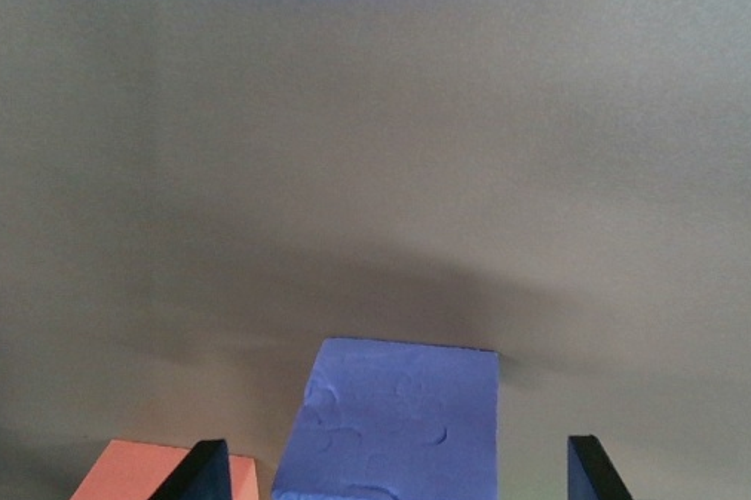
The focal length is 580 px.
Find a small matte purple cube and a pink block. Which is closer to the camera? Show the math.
Small matte purple cube: at (386, 477), depth: about 14.4 cm
Pink block: at (129, 471), depth: about 22.0 cm
Comparison: 14.4 < 22.0
Closer to the camera: small matte purple cube
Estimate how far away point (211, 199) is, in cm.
17.1
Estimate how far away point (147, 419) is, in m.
0.223
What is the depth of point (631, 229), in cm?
16.3
